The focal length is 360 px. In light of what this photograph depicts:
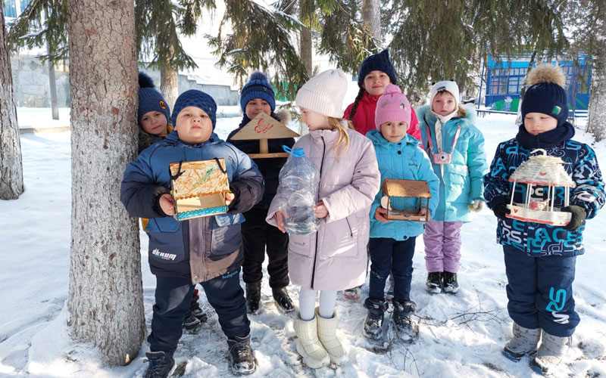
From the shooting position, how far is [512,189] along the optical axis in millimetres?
2445

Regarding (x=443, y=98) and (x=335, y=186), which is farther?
(x=443, y=98)

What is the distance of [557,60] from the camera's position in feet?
13.2

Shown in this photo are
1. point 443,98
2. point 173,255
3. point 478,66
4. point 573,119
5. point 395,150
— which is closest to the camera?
point 173,255

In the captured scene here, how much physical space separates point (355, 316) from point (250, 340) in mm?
916

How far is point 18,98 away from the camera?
75.1 feet

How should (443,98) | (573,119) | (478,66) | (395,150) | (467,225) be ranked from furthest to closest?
(573,119) > (478,66) > (467,225) > (443,98) > (395,150)

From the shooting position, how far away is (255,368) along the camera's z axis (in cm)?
239

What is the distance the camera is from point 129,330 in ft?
8.04

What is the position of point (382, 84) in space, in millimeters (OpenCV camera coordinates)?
(715, -948, 3277)

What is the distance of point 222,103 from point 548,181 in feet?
90.8

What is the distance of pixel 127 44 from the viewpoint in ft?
7.50

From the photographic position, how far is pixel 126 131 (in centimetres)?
231

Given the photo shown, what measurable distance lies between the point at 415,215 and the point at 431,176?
38cm

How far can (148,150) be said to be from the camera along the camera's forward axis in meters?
2.17

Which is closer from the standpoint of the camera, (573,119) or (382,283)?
(382,283)

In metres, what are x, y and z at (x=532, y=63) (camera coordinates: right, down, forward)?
(9.09, -5.00, 14.40)

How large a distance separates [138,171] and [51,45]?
13.3ft

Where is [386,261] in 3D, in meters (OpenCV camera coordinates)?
(0.65, 0.57, 2.83)

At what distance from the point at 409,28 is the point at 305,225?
4.74m

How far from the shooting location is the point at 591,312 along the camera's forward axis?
308 cm

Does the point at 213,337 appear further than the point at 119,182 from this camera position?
Yes

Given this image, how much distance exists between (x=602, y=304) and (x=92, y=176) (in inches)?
166
